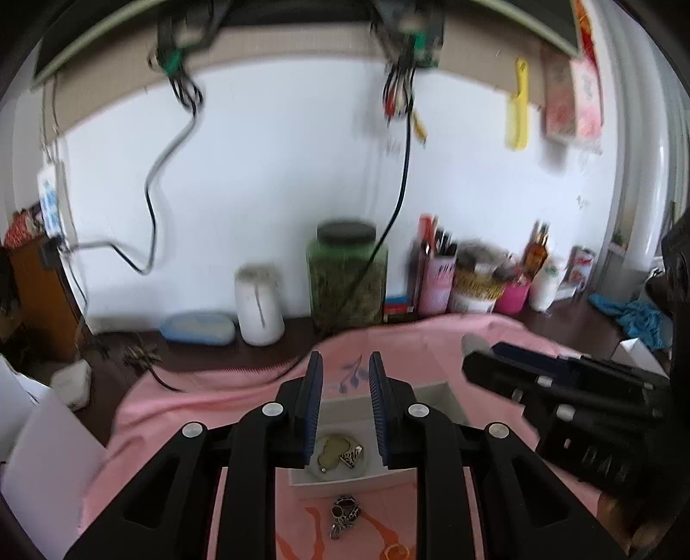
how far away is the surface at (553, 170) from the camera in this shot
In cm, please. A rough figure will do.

42 cm

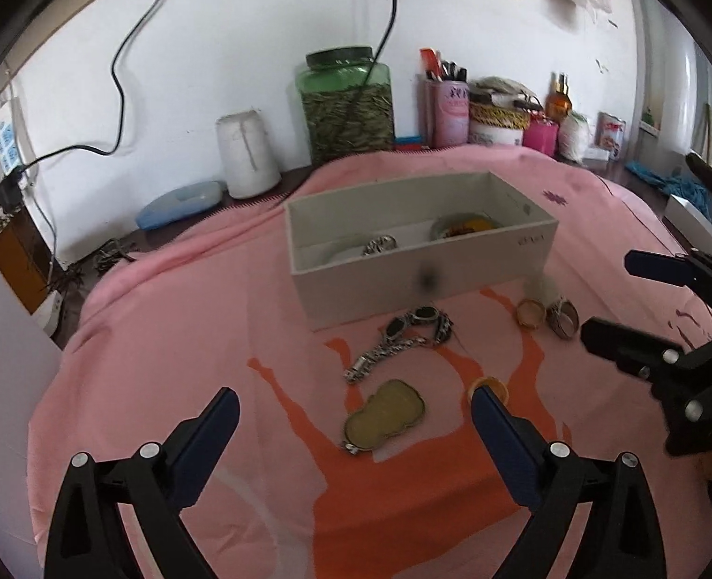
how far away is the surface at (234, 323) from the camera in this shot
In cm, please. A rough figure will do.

19 cm

